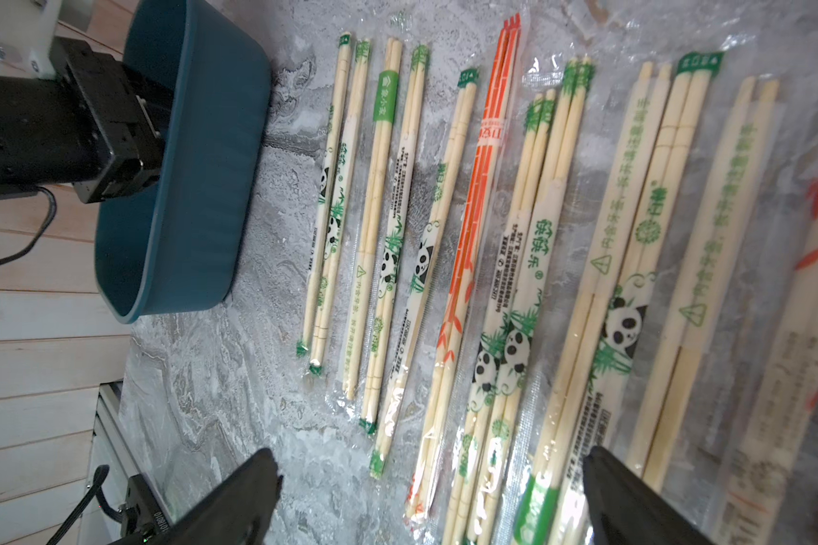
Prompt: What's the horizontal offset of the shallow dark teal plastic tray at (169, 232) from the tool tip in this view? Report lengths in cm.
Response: 18.9 cm to the left, more or less.

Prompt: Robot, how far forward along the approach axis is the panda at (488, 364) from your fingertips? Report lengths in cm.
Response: Approximately 5.2 cm.

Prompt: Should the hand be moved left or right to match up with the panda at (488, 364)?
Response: Should be right.

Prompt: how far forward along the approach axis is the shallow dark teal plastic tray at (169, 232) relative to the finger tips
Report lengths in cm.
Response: Still 15.4 cm.

